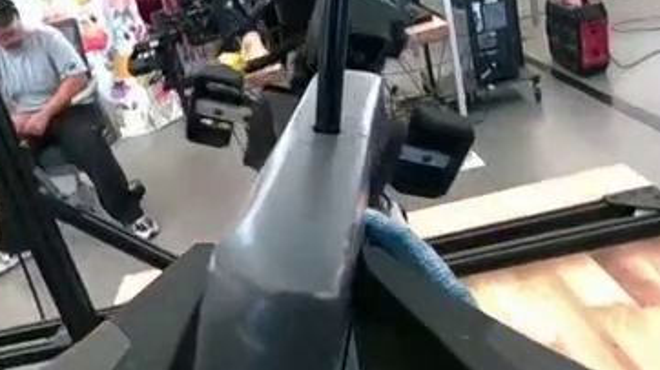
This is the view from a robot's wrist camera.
Say which is nearer to the lens: the spot at (46, 75) or pixel (66, 310). Reply in plain English.
For the spot at (46, 75) versus pixel (66, 310), closer to the camera is pixel (66, 310).
Which is nearer to the camera, would you say: pixel (655, 11) or pixel (493, 279)? Reply in plain English.
Comparing how far pixel (655, 11) and pixel (493, 279) are from the camera, the nearer is pixel (493, 279).
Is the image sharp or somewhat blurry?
Somewhat blurry.
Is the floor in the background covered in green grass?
No, it's a grey floor.
Of pixel (496, 157) and pixel (152, 53), which is a longer way from the camera? Reply in plain English.
Of the pair pixel (496, 157) and pixel (152, 53), the one farther out is pixel (496, 157).
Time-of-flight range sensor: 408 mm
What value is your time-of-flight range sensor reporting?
The time-of-flight range sensor is reporting 408 mm.
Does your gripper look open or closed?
Hard to tell from this view.
